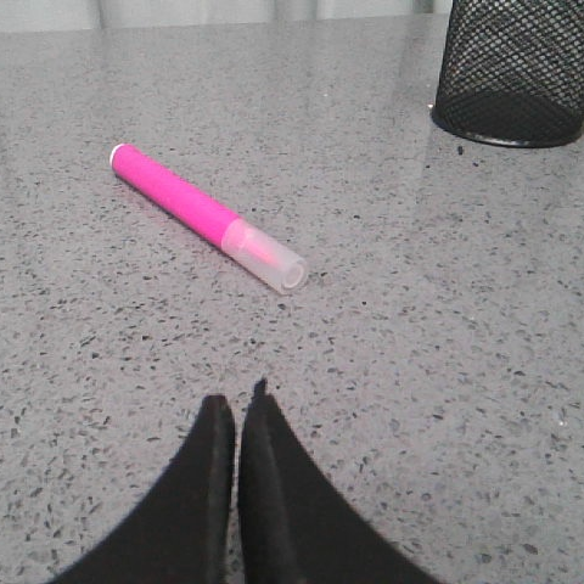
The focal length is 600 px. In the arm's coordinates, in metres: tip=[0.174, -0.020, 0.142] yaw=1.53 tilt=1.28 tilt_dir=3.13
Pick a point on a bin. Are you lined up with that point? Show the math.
Bin: at (526, 67)
Spot straight below the gripper: (249, 549)
Offset right in the image ≈ 0.145 m
Offset up in the image ≈ 0.230 m
Image right, in the arm's axes = (cos(yaw), sin(yaw)) = (cos(1.53), sin(1.53)) = (0.041, 0.999)
Image up, in the arm's axes = (-sin(yaw), cos(yaw)) = (-0.999, 0.041)
Move = offset right · image right + offset up · image up = 0.145 · (0.041, 0.999) + 0.230 · (-0.999, 0.041) = (-0.224, 0.154) m
New position = tip + move = (0.174, -0.020) + (-0.224, 0.154) = (-0.050, 0.134) m
Length of the move = √((-0.224)² + 0.154²) = 0.272 m
Lined up (within 0.02 m)? 0.272 ≥ 0.02, so no
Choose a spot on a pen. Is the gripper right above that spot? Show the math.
Pen: at (201, 217)
Spot straight below the gripper: (249, 549)
Offset right in the image ≈ -0.018 m
Offset up in the image ≈ 0.135 m
Image right, in the arm's axes = (cos(yaw), sin(yaw)) = (cos(1.53), sin(1.53)) = (0.041, 0.999)
Image up, in the arm's axes = (-sin(yaw), cos(yaw)) = (-0.999, 0.041)
Move = offset right · image right + offset up · image up = -0.018 · (0.041, 0.999) + 0.135 · (-0.999, 0.041) = (-0.136, -0.012) m
New position = tip + move = (0.174, -0.020) + (-0.136, -0.012) = (0.038, -0.032) m
Length of the move = √((-0.136)² + (-0.012)²) = 0.137 m
Lined up (within 0.02 m)? 0.137 ≥ 0.02, so no
